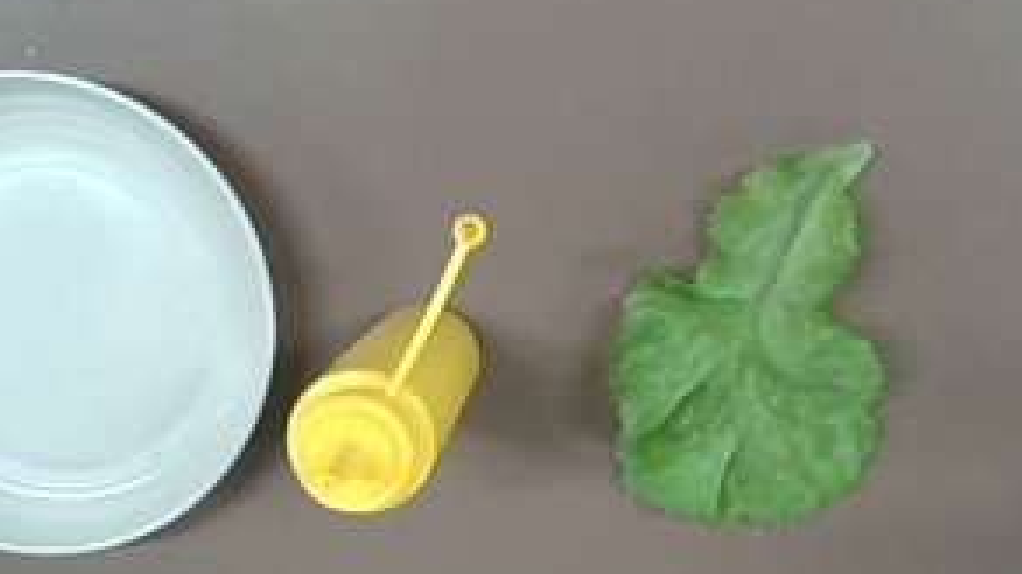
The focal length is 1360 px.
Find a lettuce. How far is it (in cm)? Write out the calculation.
Location: (757, 348)
Endpoints: (737, 186), (754, 518)
Size in pixels = sqrt((754 - 737)^2 + (518 - 186)^2) = 332 px
Real size ≈ 14.0 cm
Distance from the camera = focal length * real size / size in pixels = 1360 * 14.0 / 332 = 57.3 cm
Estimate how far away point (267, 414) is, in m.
0.57
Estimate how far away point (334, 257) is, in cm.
56.4
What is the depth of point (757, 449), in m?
0.56
